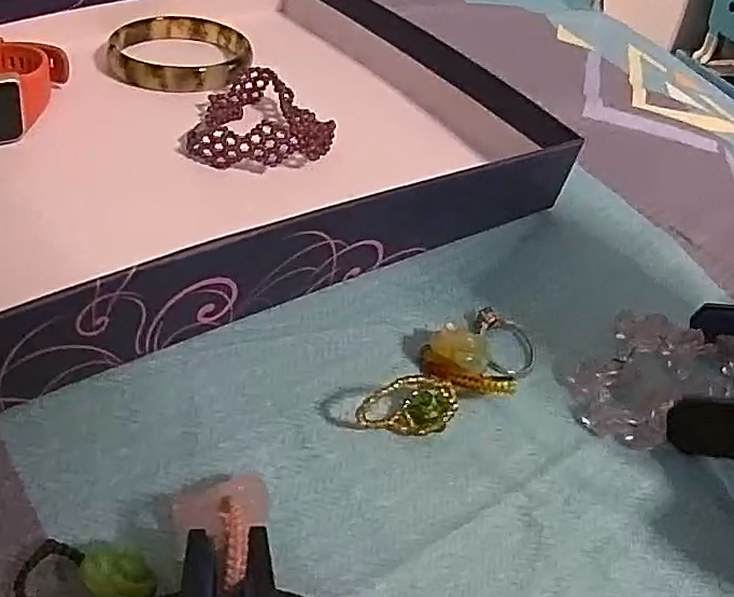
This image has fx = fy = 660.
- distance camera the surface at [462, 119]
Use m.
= 0.269
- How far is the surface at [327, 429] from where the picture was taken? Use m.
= 0.151
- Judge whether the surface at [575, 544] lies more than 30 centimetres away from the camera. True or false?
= False
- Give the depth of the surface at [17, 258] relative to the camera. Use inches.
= 6.4
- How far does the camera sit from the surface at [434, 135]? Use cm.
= 26.6
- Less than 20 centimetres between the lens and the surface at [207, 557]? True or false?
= True
